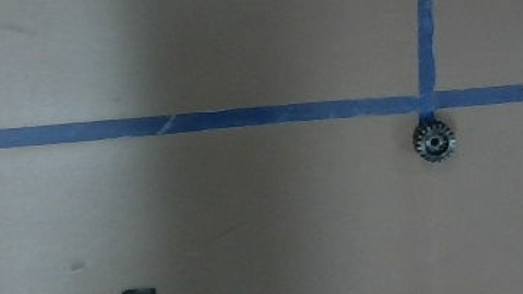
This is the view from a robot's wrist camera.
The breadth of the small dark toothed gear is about 2 cm.
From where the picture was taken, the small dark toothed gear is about 37 cm away.
